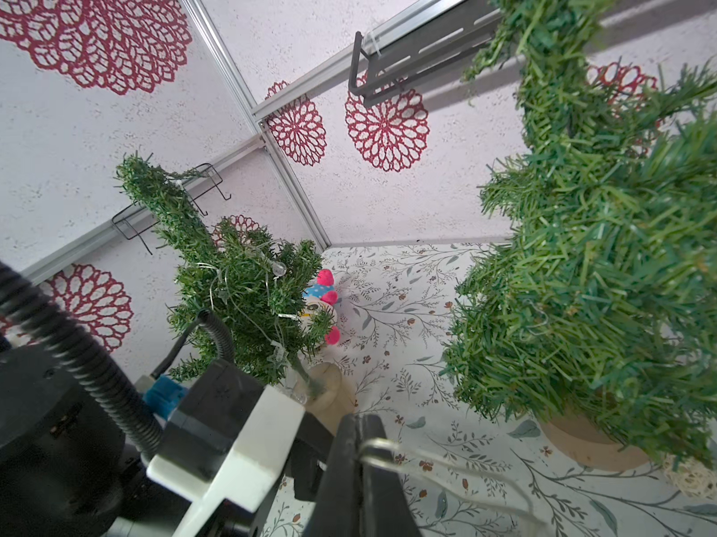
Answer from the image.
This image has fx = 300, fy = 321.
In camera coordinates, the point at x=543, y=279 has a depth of 173 millimetres.
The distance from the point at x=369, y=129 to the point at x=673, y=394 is 654 millimetres.
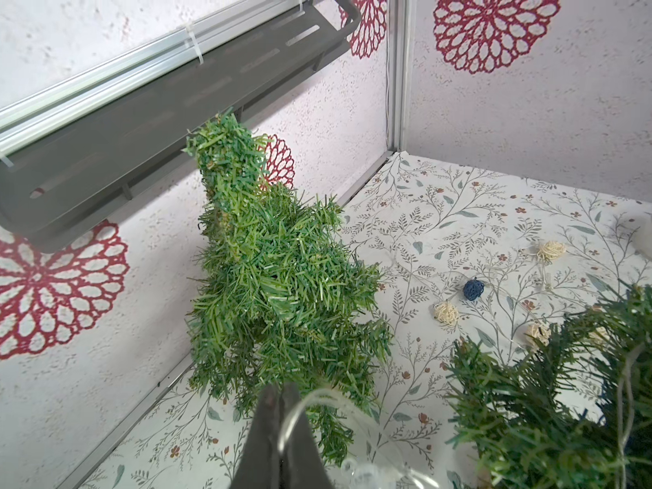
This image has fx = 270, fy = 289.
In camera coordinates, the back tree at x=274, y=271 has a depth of 220 millimetres.
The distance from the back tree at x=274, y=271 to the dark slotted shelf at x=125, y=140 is 198 millimetres.
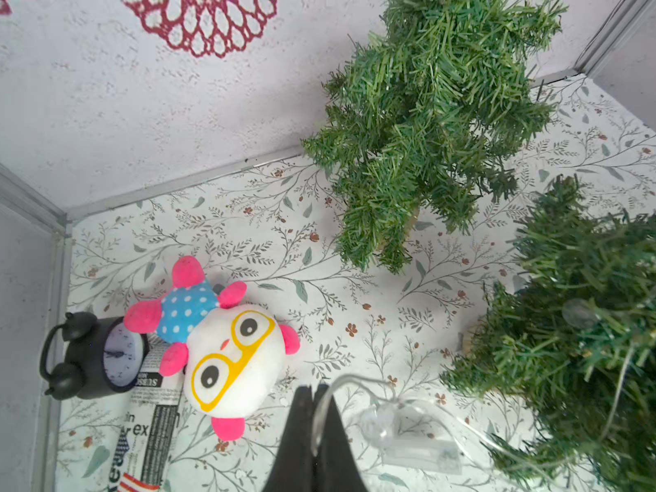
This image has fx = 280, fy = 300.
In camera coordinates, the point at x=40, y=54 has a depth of 319 millimetres.
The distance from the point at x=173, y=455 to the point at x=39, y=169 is 460 millimetres.
